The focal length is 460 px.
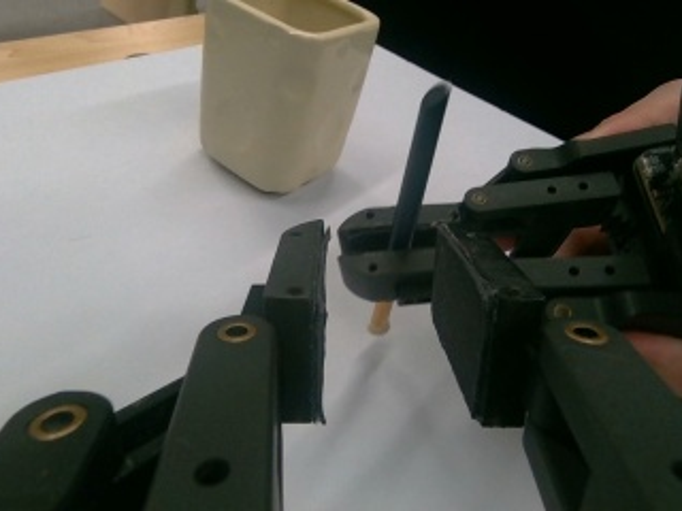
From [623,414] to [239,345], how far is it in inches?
2.05

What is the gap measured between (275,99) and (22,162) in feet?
0.519

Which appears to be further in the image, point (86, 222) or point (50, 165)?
point (50, 165)

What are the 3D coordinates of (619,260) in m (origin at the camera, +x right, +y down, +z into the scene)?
(0.084, 0.002, 0.139)

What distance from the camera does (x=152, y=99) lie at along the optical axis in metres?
0.355

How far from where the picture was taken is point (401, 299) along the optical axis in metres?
0.154

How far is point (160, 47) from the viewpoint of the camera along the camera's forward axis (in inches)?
17.66

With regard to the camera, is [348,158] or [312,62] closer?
[312,62]

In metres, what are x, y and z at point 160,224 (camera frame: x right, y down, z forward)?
(-0.104, -0.018, 0.265)

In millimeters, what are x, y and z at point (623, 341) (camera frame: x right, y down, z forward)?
(43, 13, 70)

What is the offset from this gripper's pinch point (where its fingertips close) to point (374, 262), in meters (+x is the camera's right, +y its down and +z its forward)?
(0.002, 0.000, 0.037)

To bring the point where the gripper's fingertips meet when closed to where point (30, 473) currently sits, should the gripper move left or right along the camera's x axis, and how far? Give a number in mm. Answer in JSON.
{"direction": "left", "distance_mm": 43}

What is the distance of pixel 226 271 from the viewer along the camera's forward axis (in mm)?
254

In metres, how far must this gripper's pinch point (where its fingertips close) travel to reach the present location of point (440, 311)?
0.020

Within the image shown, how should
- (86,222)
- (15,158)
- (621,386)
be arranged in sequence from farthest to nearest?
(15,158), (86,222), (621,386)

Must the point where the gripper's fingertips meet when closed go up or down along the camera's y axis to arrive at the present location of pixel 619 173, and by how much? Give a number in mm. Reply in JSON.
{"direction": "up", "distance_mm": 29}

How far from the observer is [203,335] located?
7.3 cm

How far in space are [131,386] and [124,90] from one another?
25.4 cm

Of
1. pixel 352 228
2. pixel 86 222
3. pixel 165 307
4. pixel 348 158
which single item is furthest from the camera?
pixel 348 158

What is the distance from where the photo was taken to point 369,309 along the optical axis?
10.24 inches

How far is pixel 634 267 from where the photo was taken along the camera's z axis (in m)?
0.138

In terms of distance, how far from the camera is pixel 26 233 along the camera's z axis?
23.7 cm

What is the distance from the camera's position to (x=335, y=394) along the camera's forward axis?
21.8cm

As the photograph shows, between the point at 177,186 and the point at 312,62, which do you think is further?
the point at 177,186

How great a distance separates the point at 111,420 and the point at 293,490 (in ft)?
0.469

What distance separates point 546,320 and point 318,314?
38 millimetres

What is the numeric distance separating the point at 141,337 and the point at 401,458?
0.428 feet
